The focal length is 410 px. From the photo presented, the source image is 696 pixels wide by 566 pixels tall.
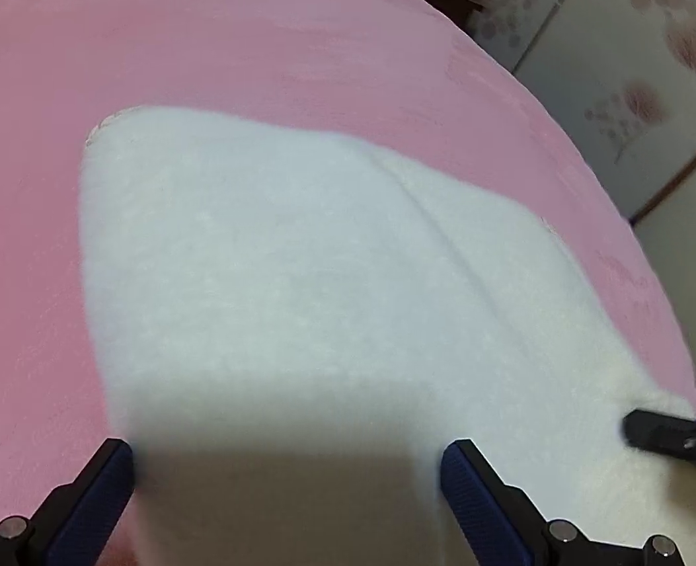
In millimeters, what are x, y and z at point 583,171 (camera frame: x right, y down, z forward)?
(351, -171, 510)

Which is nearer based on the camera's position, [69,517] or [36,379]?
[69,517]

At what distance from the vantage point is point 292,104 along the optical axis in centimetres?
32.4

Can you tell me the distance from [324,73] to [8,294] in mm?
347

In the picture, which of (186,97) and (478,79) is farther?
(478,79)

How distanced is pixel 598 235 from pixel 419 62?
0.31 meters

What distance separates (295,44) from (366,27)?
170mm

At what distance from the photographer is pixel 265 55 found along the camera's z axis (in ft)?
1.20

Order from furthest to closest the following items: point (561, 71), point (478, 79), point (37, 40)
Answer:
1. point (561, 71)
2. point (478, 79)
3. point (37, 40)

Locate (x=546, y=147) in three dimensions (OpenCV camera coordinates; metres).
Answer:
(0.276, -0.190, 0.489)

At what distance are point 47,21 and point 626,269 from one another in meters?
0.75

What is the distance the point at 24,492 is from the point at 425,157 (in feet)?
1.20

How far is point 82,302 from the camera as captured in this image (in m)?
0.17

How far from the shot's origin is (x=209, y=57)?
0.34m

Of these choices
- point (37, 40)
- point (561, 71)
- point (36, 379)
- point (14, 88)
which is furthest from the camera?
point (561, 71)

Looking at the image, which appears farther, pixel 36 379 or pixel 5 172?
pixel 5 172

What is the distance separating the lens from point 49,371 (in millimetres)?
144

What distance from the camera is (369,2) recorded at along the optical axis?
0.60 metres

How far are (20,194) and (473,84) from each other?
55.1cm

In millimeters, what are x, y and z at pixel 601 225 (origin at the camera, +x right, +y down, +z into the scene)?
(317, -79, 432)

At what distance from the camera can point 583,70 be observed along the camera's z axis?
1.05 m

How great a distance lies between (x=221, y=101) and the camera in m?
0.30

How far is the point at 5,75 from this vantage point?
0.803 feet
